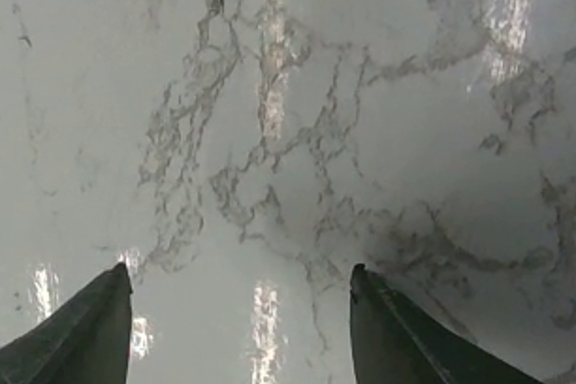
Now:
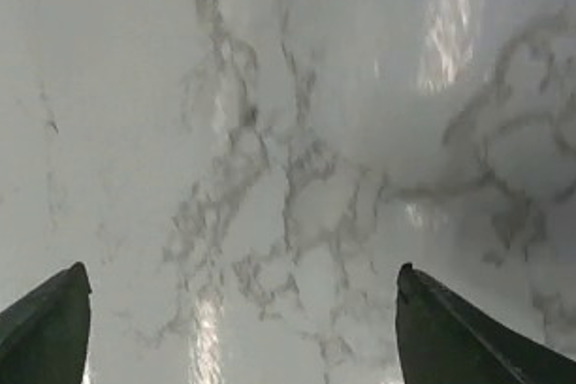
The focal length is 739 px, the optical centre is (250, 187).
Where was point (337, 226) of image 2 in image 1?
[316, 121]
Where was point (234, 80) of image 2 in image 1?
out of view
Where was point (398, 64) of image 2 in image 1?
out of view
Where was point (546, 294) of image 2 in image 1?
[558, 184]
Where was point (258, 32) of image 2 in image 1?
out of view
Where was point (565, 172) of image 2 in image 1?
out of view
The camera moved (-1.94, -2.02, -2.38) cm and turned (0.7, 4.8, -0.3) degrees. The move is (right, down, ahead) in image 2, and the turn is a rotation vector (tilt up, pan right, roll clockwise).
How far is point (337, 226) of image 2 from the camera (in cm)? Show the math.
Same point in image 1: (316, 121)
Lens distortion: small
With the camera's turn undone = (316, 121) rotated by (-0.7, -4.8, 0.3) degrees = (254, 131)
Parallax in y = 131 - 226 = -95 px
Pixels from centre = 131 - 187 = -56 px
Depth = (focal length · move down - pixels from centre · move ahead) / parallax = (739 · (-2.02) - (-56) · (-2.38)) / (-95) = (-1492.78 - 133.28) / (-95) = -1626.06 / (-95) = 17.1 cm
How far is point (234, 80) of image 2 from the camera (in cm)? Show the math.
Same point in image 1: out of view, so can't triangulate
Depth by eye ≈ 17.7 cm
